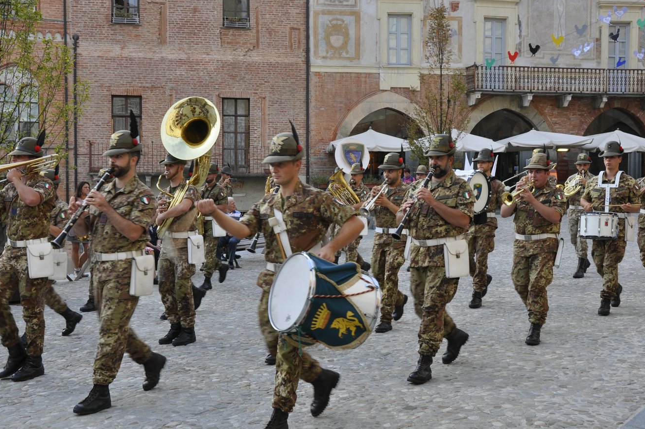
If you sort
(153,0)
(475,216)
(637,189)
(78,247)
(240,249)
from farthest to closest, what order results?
1. (153,0)
2. (240,249)
3. (78,247)
4. (637,189)
5. (475,216)

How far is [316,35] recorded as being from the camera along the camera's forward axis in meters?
26.5

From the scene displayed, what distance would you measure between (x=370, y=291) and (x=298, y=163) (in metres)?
1.15

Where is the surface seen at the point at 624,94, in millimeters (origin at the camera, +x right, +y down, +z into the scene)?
(10822, -4299, 27895)

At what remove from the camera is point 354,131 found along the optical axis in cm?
2749

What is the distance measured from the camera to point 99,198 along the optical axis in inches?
218

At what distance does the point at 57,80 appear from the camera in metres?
14.1

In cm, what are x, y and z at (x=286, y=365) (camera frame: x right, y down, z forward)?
(-23, 96, 503)

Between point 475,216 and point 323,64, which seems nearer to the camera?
point 475,216

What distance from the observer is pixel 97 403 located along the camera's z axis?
567 cm

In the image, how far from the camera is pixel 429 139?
21858 mm

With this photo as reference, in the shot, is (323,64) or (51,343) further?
(323,64)

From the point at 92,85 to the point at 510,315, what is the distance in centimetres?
1926

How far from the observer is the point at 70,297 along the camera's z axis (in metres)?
11.4

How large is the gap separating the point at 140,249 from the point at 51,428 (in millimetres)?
1402

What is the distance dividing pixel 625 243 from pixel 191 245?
5.22 m

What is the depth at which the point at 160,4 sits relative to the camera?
84.0 feet

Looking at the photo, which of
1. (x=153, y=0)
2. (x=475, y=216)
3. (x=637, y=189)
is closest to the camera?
(x=475, y=216)

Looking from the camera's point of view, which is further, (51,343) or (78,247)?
(78,247)

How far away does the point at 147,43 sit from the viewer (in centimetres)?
2557

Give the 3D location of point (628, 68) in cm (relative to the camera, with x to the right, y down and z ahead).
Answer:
(1102, -525, 2810)

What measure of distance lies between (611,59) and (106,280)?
86.8 feet

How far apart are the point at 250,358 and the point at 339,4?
21.0 m
